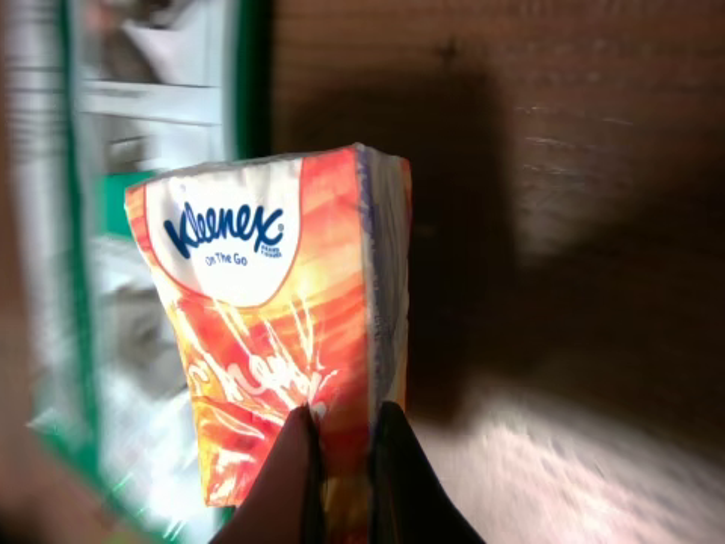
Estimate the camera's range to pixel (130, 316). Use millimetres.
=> approx. 157 mm
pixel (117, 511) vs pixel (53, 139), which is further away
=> pixel (117, 511)
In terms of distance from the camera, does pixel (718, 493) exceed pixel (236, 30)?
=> no
